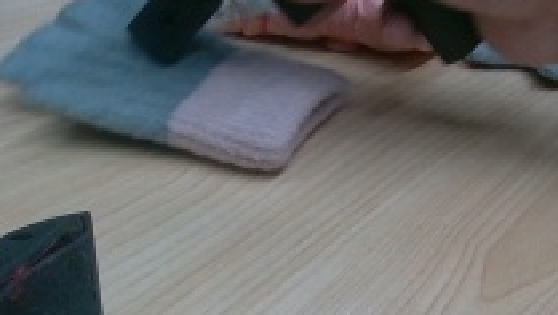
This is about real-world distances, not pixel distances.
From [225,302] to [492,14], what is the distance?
143 mm

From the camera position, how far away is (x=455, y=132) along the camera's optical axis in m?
0.268

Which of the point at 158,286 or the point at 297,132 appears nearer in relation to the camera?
the point at 158,286

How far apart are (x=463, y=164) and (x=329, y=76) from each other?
79mm

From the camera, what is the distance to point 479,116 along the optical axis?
0.282 metres

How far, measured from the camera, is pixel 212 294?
181mm

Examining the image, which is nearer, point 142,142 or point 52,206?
point 52,206

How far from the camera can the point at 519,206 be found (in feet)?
0.710

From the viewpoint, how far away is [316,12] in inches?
9.87

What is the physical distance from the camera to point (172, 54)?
27.3 centimetres

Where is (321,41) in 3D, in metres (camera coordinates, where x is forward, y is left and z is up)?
(0.362, -0.027, 0.070)

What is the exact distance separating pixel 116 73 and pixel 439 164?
15.0 cm

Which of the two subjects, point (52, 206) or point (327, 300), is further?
point (52, 206)

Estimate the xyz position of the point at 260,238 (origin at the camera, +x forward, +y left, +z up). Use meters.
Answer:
(0.205, 0.006, -0.029)

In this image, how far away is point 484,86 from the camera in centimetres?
31.0

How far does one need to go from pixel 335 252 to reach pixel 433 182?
6.1 centimetres

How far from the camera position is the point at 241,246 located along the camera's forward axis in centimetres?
20.1

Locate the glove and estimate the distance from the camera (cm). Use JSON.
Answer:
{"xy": [118, 78], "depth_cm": 27.2}
